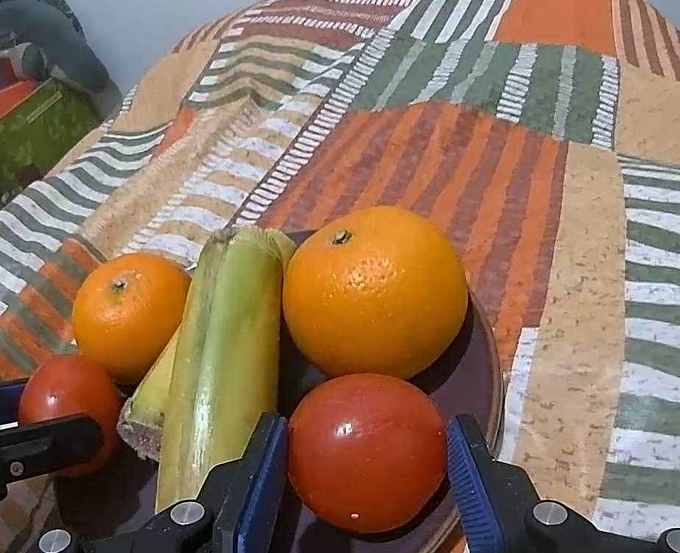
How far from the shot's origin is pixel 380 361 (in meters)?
0.14

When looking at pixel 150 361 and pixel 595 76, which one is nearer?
pixel 150 361

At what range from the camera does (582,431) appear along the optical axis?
132 millimetres

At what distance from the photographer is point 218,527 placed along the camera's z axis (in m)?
0.07

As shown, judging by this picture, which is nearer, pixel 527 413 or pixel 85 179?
pixel 527 413

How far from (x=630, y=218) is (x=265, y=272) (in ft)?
0.56

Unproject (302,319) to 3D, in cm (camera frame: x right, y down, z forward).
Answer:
(-1.2, 1.4, 15.0)

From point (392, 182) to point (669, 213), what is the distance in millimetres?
158

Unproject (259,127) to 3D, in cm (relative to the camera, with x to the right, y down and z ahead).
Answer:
(-6.1, -11.2, 32.4)

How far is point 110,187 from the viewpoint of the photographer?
392mm

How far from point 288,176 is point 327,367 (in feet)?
0.59

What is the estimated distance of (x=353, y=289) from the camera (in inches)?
5.55

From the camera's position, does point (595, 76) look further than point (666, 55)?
No

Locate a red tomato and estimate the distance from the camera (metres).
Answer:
(67, 392), 0.148 metres

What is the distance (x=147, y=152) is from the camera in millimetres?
405

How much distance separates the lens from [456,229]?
0.22 meters

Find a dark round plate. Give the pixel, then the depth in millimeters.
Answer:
(478, 344), 153 millimeters

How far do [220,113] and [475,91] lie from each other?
22.3 cm

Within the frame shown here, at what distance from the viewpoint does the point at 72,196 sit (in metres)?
0.38
